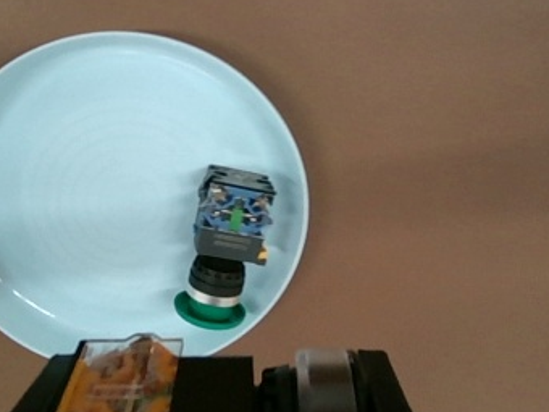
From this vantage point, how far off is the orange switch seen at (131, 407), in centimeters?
13.2 cm, roughly.
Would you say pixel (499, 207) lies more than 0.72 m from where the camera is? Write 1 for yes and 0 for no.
0
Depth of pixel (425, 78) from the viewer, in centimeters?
Depth: 32.5 cm.
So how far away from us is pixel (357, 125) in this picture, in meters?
That's 0.331 m.
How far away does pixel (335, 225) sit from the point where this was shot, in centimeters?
Looks like 35.1 cm.
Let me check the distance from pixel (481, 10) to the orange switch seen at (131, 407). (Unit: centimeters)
Just about 26.8 cm.
